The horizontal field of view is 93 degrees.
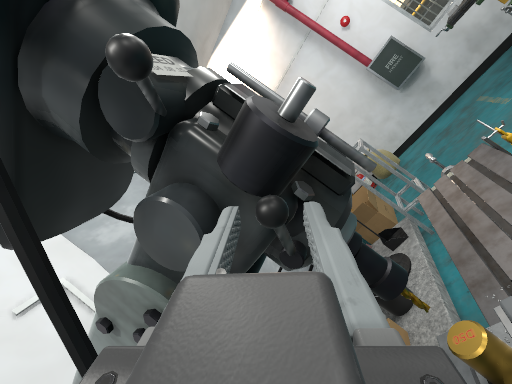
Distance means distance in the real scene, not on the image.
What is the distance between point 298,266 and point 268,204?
0.107 meters

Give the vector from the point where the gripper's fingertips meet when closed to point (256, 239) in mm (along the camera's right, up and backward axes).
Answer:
(-10, -33, -83)

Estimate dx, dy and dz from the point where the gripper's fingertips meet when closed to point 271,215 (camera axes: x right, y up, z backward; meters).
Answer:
(0.000, 0.000, 0.004)

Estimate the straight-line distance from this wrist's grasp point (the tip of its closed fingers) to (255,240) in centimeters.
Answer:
9.1

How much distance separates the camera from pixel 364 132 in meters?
4.630

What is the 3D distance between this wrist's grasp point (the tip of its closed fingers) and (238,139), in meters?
0.062

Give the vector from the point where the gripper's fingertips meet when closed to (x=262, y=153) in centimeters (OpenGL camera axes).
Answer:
(-0.6, 4.4, -0.6)

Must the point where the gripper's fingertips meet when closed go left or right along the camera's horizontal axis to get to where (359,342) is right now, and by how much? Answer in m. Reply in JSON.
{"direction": "right", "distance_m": 0.017}

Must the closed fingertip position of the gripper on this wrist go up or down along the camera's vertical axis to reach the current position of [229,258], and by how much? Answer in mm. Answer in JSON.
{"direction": "down", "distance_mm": 19}

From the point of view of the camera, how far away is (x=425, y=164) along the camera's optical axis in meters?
3.462

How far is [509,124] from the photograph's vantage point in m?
2.446

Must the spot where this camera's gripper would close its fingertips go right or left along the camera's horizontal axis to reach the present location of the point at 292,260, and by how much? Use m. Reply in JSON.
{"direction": "right", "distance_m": 0.026}

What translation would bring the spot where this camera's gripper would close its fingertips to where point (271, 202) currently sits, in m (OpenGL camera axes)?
(0.000, 0.009, 0.002)

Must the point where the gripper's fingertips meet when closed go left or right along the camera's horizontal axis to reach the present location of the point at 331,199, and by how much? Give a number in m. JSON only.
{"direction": "right", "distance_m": 0.069}

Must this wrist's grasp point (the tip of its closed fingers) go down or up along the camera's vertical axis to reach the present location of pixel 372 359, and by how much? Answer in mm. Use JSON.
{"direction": "down", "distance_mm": 20}

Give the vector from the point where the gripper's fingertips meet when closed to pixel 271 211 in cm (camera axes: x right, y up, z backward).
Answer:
(0.0, 0.3, 0.4)

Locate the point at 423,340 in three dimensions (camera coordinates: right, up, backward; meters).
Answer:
(1.114, -0.988, -1.603)

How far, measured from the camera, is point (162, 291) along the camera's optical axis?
1.009ft
